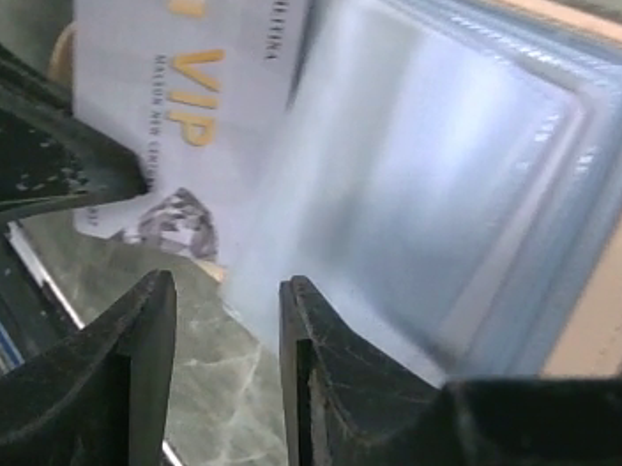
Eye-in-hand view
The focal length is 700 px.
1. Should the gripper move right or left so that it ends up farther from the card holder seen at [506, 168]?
left
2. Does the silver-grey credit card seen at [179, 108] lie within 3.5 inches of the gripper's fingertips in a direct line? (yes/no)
yes
